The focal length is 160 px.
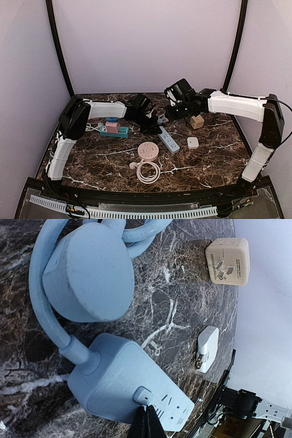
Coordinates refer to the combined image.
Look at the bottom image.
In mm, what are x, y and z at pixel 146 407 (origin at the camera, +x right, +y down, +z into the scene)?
(2, 51, 93)

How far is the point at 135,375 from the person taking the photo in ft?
0.27

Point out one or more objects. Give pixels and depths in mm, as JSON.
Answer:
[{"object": "blue power strip", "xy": [124, 378], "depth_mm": 76}]

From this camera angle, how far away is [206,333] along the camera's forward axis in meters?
0.21

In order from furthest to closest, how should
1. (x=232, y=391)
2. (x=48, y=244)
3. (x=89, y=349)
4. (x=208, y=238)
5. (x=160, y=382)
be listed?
(x=232, y=391)
(x=208, y=238)
(x=160, y=382)
(x=89, y=349)
(x=48, y=244)

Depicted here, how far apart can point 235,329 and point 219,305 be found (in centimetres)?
25.9

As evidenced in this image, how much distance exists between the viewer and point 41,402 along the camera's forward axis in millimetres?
70

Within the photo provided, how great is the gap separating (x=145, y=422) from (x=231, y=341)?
460 millimetres

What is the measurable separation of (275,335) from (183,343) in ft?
1.67

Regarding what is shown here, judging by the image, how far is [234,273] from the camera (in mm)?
173

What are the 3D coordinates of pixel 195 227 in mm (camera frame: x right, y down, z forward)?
(66, -126, 158)

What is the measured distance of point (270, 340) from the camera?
1.481 ft

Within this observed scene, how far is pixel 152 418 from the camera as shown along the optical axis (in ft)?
0.24

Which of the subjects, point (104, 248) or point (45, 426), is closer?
point (104, 248)

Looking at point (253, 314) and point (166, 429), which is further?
point (253, 314)

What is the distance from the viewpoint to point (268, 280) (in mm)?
376

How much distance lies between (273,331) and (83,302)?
63.0 cm

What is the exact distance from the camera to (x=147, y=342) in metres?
0.13
